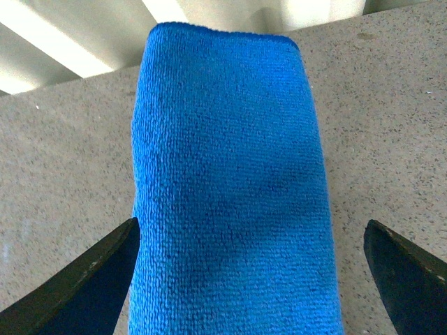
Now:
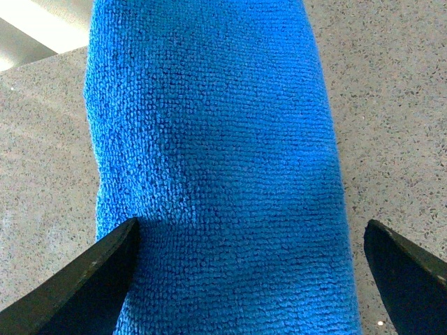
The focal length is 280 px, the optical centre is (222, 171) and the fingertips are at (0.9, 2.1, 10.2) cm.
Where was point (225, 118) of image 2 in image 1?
[240, 154]
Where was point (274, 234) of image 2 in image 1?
[275, 245]
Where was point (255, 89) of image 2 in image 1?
[263, 133]
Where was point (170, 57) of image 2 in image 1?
[202, 105]
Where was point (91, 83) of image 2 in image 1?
[139, 117]
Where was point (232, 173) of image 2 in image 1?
[243, 198]
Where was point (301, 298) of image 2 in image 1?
[294, 295]
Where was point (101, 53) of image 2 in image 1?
[149, 95]
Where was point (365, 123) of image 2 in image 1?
[355, 154]
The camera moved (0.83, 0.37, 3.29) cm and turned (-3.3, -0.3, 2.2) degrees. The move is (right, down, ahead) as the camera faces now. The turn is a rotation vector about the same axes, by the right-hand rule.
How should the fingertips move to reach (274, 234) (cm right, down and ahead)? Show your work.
Match in image 1: (275, 245)
Lens distortion: small
Without the rotation = (275, 245) rotated by (3.3, 0.3, -2.2) degrees = (278, 226)
Disparity in y = 226 − 234 = -8 px, too small to triangulate
Estimated depth ≈ 9.8 cm
Right of the camera = (x − centre x) × depth ÷ focal length = (274 − 222) × 9.8 ÷ 280 = 1.8 cm
Down from the camera = (y − centre y) × depth ÷ focal length = (234 − 171) × 9.8 ÷ 280 = 2.2 cm
Offset = (right, down, depth) − fingertips = (1.8, 2.2, 9.8) − (0.9, 2.1, 10.2) = (0.9, 0.1, -0.4) cm
Is that point where the fingertips would close? yes
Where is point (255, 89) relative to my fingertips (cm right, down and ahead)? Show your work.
Match in image 1: (263, 133)
Lens distortion: small
Without the rotation = (263, 133) rotated by (3.3, 0.3, -2.2) degrees = (263, 115)
Disparity in y = 115 − 89 = 26 px
Pixels from centre = 115 − 171 = -56 px
Depth = (focal length × move down − pixels from centre × move ahead) ÷ disparity = (280 × 0.37 − (-56) × 3.29) ÷ 26 = (103.6 − (-184.24)) ÷ 26 = 287.84 ÷ 26 = 11.1 cm
Right of the camera = (x − centre x) × depth ÷ focal length = (255 − 222) × 11.1 ÷ 280 = 1.3 cm
Down from the camera = (y − centre y) × depth ÷ focal length = (89 − 171) × 11.1 ÷ 280 = -3.3 cm
Offset = (right, down, depth) − fingertips = (1.3, -3.3, 11.1) − (0.9, 2.1, 10.2) = (0.4, -5.4, 0.9) cm
Is that point where the fingertips would close? no
